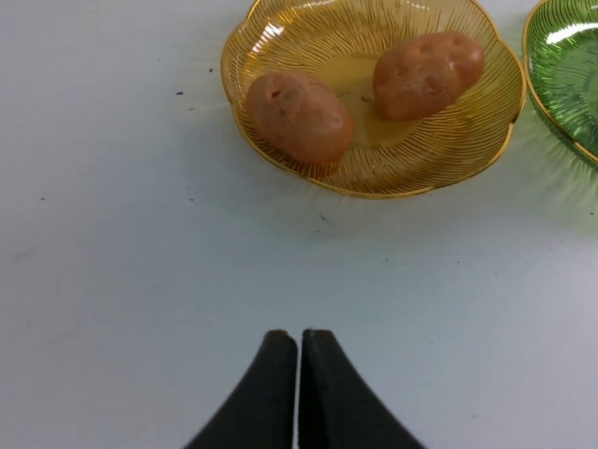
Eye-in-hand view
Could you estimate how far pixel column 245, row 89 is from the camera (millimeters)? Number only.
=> 468
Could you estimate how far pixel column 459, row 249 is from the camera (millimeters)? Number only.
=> 441
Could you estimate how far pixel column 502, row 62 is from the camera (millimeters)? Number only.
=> 483
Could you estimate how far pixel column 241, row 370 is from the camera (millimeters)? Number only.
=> 391
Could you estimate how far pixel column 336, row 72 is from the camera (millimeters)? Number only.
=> 515
